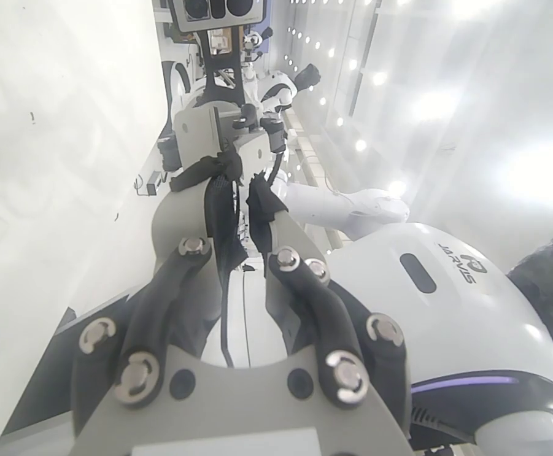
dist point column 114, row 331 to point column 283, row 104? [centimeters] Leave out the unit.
251.0
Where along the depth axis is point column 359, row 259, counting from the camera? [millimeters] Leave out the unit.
489
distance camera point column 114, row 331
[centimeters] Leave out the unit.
7.2
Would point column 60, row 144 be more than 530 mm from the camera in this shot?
no
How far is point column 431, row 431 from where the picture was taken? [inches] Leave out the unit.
20.5
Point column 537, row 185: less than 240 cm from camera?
no
